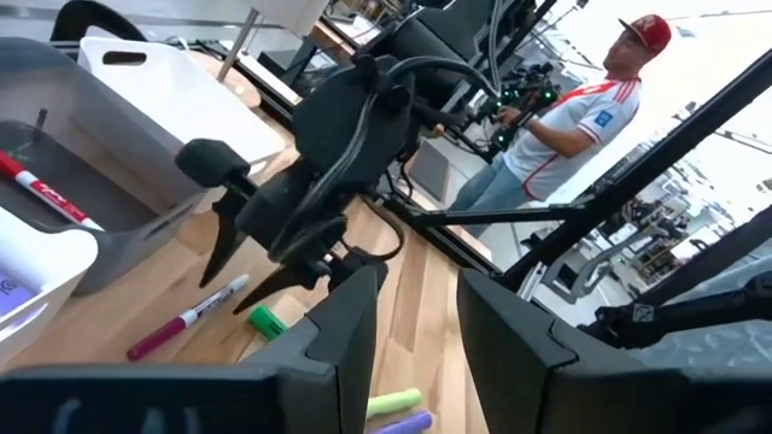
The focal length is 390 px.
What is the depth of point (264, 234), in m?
0.257
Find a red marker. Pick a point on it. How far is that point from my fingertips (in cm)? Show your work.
Where the fingertips would meet: pixel (425, 288), depth ~ 11.0 cm
Red marker: pixel (188, 317), depth ~ 33.0 cm
Ahead = object depth - fingertip depth = 33.0 - 11.0 = 22.0 cm
Right of the fingertips ~ -18.0 cm
Down from the fingertips ~ 6.4 cm
Distance = sqrt(ahead**2 + right**2 + down**2) = sqrt(22.0**2 + (-18.0)**2 + 6.4**2) = 29.1 cm
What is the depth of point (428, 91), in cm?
29.9
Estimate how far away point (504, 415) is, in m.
0.076
